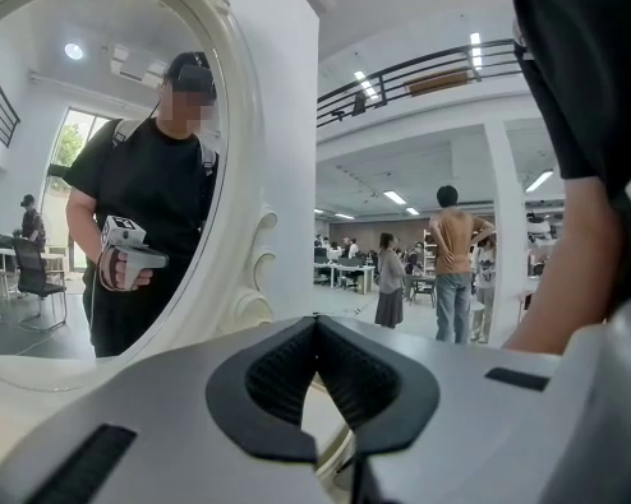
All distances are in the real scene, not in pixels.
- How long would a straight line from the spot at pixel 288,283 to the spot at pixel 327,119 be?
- 3.17 metres
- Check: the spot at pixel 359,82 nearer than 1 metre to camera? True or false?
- false
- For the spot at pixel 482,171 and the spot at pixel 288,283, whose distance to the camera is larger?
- the spot at pixel 482,171
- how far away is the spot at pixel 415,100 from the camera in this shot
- 1.61 metres
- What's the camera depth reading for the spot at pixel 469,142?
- 1.68 metres
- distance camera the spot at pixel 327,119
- 2.65 metres
